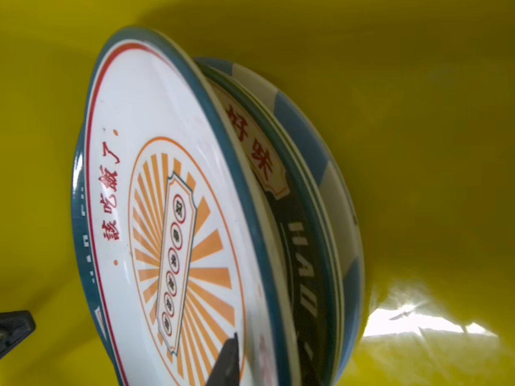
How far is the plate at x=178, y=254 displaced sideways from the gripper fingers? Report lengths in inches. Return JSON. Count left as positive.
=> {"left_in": 1.5}
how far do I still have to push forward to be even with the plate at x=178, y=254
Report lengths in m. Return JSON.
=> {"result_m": 0.051}
